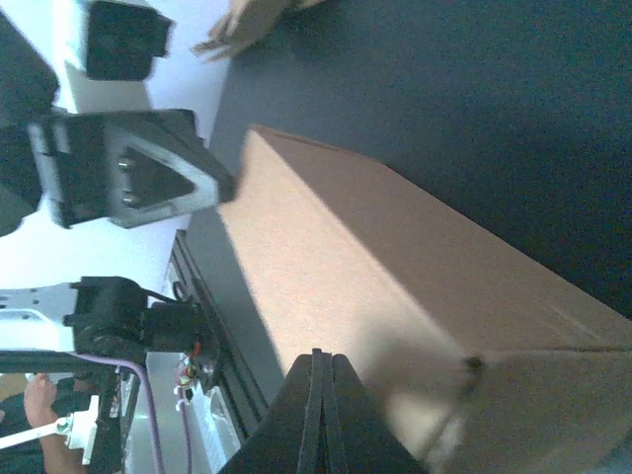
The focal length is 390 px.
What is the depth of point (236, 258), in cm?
46.5
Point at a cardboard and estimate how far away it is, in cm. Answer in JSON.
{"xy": [495, 367], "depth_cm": 7.1}
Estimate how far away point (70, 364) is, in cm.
69.4
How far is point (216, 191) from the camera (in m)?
0.202
